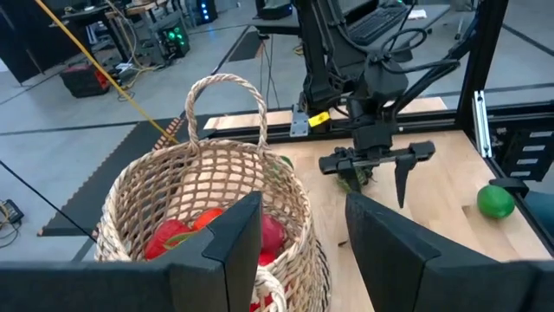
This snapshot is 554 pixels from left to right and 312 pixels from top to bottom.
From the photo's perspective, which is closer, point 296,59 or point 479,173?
point 479,173

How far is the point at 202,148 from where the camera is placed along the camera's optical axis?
1.521ft

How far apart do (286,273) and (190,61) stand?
481.7cm

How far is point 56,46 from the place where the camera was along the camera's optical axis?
434.6cm

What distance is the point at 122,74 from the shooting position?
13.716 feet

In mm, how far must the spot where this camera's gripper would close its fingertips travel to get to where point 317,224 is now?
466

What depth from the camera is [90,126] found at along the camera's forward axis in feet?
10.547

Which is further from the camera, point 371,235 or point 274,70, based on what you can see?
point 274,70

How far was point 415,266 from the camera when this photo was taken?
0.061 m

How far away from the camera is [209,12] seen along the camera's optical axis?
5.667 metres

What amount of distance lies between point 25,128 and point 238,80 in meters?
4.406

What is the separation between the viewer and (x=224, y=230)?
73mm

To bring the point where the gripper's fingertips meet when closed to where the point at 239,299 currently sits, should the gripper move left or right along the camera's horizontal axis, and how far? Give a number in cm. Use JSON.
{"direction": "left", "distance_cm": 2.1}

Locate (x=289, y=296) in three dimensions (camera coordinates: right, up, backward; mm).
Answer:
(11, -152, -308)

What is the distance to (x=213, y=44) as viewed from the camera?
16.561ft

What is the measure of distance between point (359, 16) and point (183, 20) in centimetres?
470.2

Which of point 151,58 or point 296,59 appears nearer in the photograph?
point 296,59

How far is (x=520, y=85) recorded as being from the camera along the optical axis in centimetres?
240.2

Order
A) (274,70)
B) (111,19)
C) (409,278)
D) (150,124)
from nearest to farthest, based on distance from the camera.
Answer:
1. (409,278)
2. (150,124)
3. (274,70)
4. (111,19)

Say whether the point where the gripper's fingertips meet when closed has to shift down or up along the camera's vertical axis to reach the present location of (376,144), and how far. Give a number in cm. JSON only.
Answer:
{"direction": "up", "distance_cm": 4.2}

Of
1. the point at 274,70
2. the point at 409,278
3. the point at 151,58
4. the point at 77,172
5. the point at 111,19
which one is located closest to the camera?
the point at 409,278

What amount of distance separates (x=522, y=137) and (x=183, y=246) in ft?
2.901

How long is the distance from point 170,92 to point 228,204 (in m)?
3.481

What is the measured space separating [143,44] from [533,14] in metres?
5.510

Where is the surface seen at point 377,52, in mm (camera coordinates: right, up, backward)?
(151, 163, -428)

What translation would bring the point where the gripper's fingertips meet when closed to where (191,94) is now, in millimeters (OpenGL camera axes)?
(-134, 110, -286)

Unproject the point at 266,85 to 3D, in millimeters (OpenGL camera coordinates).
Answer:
(-153, 857, -3275)
